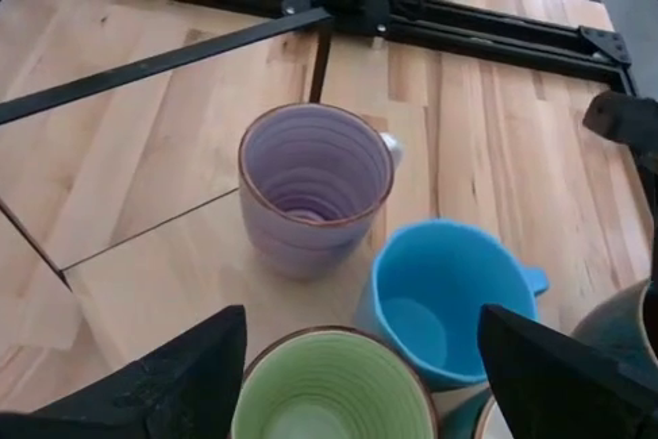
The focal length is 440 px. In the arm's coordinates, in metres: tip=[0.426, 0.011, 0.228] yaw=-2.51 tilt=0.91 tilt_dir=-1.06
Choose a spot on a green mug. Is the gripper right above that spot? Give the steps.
Green mug: at (330, 419)
Where the gripper would land: (297, 432)
Offset right in the image ~ 0.020 m
Offset up in the image ~ 0.009 m
Image right, in the arm's axes = (cos(yaw), sin(yaw)) = (cos(-2.51), sin(-2.51)) = (-0.807, -0.590)
Image up, in the arm's axes = (-sin(yaw), cos(yaw)) = (0.590, -0.807)
Move = offset right * image right + offset up * image up = 0.020 * (-0.807, -0.590) + 0.009 * (0.590, -0.807) = (-0.011, -0.019) m
Target = tip + move = (0.426, 0.011) + (-0.011, -0.019) = (0.415, -0.008) m
Distance to move = sqrt((-0.011)**2 + (-0.019)**2) = 0.022 m
Lined up (within 0.02 m)? 0.022 >= 0.02, so no
